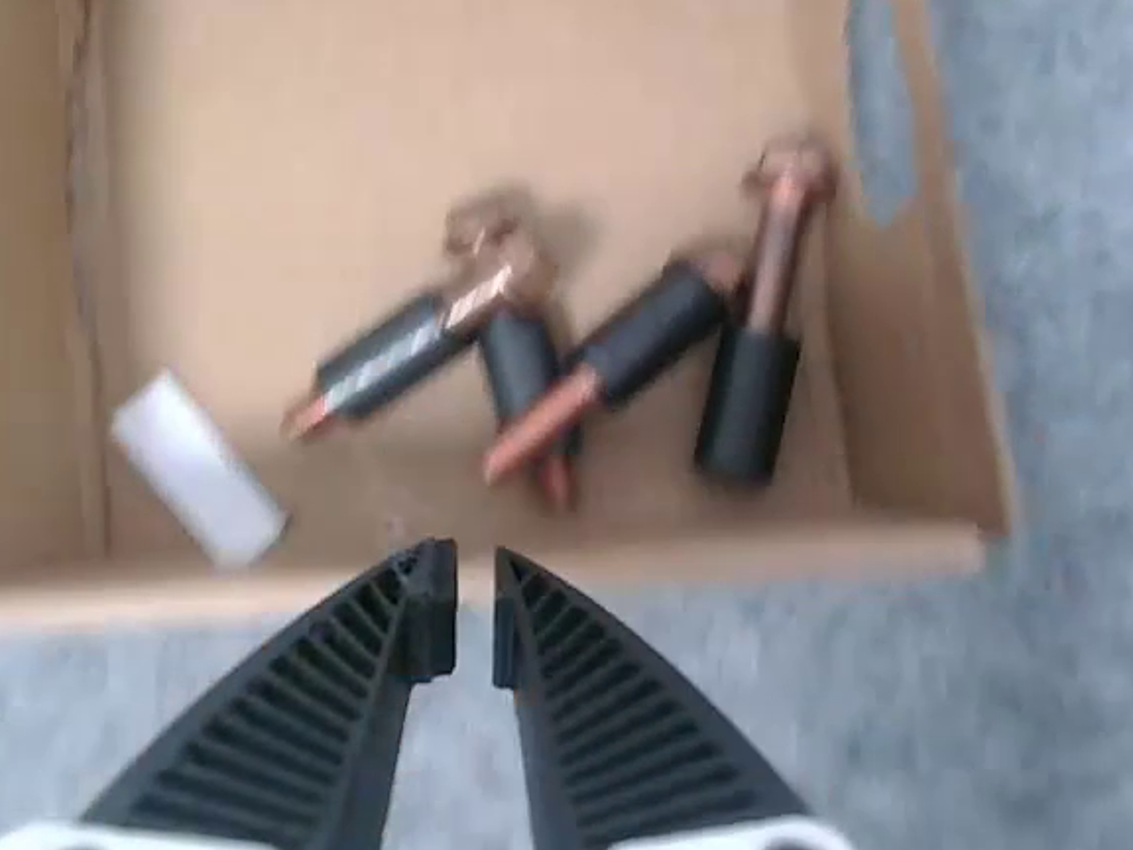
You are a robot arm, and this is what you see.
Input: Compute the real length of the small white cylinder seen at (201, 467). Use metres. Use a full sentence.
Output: At full length, the small white cylinder seen at (201, 467) measures close to 0.052 m.
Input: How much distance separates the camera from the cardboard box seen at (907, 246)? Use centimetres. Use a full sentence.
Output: The cardboard box seen at (907, 246) sits 17.2 cm from the camera.
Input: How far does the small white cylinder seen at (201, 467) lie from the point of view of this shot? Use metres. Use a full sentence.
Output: The distance from the camera to the small white cylinder seen at (201, 467) is 0.219 m.
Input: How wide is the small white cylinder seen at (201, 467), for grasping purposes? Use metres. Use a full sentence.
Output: The width across the small white cylinder seen at (201, 467) works out to 0.022 m.
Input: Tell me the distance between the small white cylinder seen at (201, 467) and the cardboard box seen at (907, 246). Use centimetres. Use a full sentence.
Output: The actual distance between the small white cylinder seen at (201, 467) and the cardboard box seen at (907, 246) is close to 16.7 cm.
